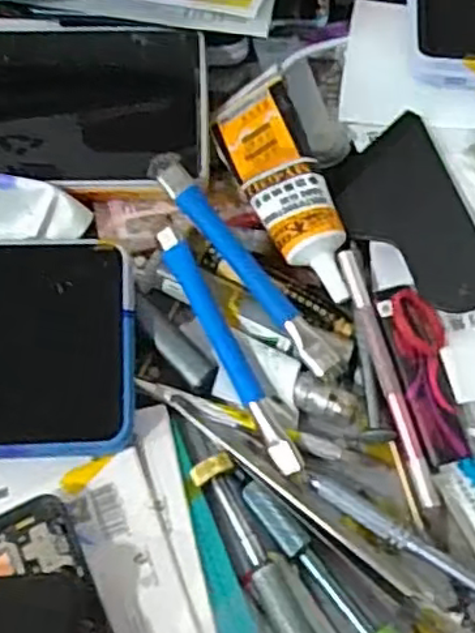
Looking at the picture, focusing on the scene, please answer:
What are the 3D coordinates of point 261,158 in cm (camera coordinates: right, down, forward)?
(1.2, -8.0, 38.8)

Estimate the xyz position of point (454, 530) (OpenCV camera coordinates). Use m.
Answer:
(0.091, 0.090, 0.341)

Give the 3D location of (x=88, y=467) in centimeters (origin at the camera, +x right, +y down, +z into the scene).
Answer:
(-6.5, 6.6, 34.0)

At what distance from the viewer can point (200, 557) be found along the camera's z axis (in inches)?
12.89

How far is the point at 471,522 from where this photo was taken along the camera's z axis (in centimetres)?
34.1

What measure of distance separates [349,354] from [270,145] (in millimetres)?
112

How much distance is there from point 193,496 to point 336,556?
2.49 inches

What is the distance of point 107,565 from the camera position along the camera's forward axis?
318 mm

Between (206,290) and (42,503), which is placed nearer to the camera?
(42,503)

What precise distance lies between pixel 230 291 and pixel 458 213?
0.12 meters

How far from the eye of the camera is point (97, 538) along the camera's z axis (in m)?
0.32

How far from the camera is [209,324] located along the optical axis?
356 mm

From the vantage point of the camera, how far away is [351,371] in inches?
14.42

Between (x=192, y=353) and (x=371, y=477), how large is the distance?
0.317 feet

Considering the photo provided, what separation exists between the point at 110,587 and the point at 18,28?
0.979 feet

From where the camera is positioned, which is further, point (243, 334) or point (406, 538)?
point (243, 334)

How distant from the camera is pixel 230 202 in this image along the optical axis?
0.40 metres

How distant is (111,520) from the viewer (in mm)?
329

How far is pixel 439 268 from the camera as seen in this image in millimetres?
367

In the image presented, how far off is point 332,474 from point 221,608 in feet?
0.24

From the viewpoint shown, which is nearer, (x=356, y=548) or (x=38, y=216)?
(x=356, y=548)
